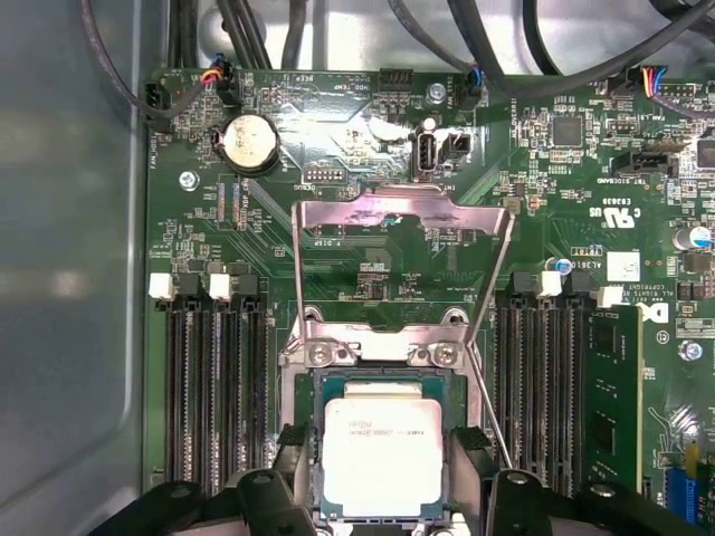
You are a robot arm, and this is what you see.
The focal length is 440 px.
> The surface at (631, 506) to the surface at (253, 310), how far? A rough figure will do.
around 13 cm
> Guess how far the surface at (631, 506) is from the lens. A rough figure will do.
around 9 cm
> Which has the larger depth value, the surface at (442, 372) or the surface at (58, 361)?
the surface at (442, 372)
> what is distance of the surface at (410, 182) to the camera
A rough figure will do.
around 17 cm
